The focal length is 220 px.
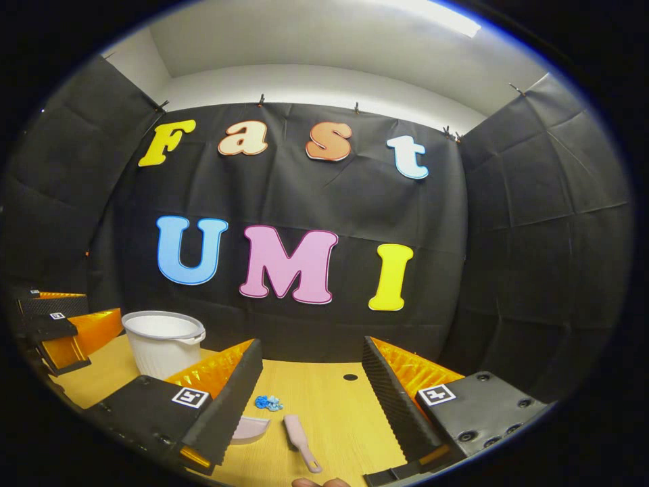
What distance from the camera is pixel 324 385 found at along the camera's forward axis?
21.23 inches

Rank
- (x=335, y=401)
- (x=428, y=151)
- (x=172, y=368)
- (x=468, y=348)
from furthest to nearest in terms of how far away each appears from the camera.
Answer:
(x=428, y=151) → (x=468, y=348) → (x=335, y=401) → (x=172, y=368)

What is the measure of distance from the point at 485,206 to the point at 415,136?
0.51m

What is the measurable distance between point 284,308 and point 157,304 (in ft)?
1.71

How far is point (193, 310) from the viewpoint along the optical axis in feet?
2.14

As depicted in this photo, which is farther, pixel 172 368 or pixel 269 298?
pixel 269 298

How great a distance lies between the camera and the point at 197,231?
67.7 centimetres

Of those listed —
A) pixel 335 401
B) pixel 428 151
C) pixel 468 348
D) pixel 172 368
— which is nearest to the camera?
pixel 172 368

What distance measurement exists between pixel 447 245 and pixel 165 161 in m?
1.27

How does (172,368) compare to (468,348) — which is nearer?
(172,368)

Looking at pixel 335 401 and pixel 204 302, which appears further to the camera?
pixel 204 302

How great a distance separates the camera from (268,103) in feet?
2.63

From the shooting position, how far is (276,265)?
2.288ft

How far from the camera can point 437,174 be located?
2.824ft

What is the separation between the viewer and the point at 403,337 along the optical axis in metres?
0.74

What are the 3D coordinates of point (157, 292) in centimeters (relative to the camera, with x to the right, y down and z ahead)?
(-64.6, 21.3, 63.1)

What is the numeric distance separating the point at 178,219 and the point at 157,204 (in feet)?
0.45

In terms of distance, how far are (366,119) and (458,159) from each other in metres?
0.52

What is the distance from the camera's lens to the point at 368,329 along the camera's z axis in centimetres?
72.9

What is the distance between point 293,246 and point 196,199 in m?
0.42

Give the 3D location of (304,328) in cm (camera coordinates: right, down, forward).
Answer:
(-6.7, 33.7, 70.1)

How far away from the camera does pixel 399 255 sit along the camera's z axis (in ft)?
2.51

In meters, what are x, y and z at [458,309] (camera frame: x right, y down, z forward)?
(0.597, 0.322, 0.781)
